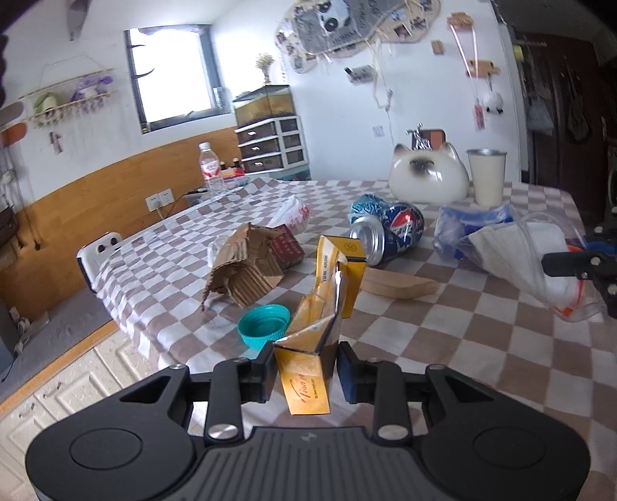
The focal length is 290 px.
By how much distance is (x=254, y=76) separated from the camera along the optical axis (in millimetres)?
1369

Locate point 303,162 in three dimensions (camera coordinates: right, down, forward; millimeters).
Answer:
(-27, -667, 1522)

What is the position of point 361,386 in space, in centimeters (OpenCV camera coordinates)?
(2.0, 4.0, 10.4)

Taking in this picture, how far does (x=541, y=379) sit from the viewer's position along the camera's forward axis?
0.14 metres

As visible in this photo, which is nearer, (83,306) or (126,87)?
(83,306)

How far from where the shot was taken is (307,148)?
1.52m

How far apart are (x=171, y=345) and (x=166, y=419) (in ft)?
0.79

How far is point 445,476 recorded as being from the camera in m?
0.04

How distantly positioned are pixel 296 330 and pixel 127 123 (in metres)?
1.74

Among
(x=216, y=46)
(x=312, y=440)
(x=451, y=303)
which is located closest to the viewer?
(x=312, y=440)

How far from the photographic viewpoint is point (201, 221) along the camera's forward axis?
0.75m

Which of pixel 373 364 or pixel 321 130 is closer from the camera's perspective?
pixel 373 364

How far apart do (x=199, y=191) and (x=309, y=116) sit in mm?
758

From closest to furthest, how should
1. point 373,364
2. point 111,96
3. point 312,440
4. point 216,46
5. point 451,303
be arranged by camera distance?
point 312,440 < point 373,364 < point 451,303 < point 111,96 < point 216,46

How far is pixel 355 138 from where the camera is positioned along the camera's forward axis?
4.270 ft

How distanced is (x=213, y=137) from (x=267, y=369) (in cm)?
191.4

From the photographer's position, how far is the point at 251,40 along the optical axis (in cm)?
129.1

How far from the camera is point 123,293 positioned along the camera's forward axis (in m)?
0.44

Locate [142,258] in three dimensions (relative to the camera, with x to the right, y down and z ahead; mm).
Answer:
(-382, -53, 586)

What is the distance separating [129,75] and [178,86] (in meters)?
0.38

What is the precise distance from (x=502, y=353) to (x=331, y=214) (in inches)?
17.08

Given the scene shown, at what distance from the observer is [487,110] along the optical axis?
820 millimetres

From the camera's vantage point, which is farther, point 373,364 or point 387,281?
point 387,281
